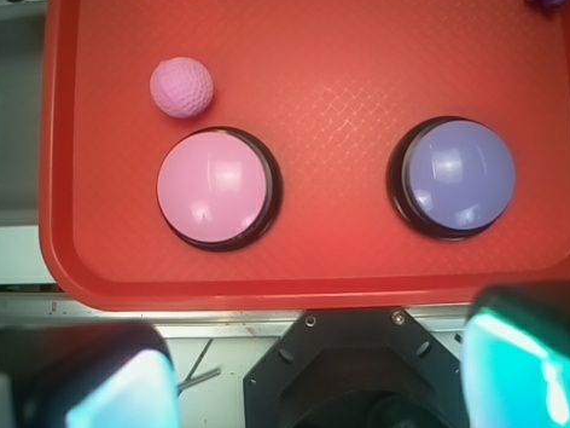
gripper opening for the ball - 4 cm
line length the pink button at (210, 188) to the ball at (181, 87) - 7 cm
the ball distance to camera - 26 cm
